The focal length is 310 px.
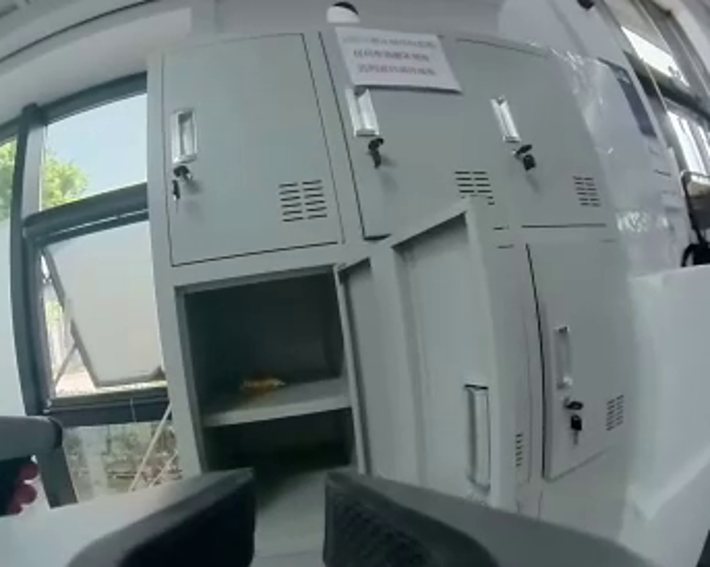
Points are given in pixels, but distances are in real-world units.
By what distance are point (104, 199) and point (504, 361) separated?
4.697 feet

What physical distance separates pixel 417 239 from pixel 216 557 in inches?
11.67

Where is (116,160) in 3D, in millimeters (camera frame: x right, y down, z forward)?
(-1042, -600, 1132)

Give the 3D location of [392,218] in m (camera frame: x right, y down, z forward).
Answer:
(0.058, -0.100, 0.487)

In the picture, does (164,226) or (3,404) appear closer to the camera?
(164,226)

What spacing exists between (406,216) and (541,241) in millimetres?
263

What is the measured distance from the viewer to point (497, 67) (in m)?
0.596

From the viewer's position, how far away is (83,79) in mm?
1023

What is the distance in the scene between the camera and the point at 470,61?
580 mm

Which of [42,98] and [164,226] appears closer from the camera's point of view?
[164,226]

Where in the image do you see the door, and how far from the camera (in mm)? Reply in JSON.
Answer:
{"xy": [458, 373], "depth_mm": 283}

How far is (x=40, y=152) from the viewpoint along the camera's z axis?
1.020 m

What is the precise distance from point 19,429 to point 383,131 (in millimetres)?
582

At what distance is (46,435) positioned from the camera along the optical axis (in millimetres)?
127

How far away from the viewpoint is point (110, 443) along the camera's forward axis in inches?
38.14

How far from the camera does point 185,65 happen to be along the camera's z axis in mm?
457

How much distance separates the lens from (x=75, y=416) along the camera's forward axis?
0.873 meters

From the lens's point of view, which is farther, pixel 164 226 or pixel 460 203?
pixel 164 226
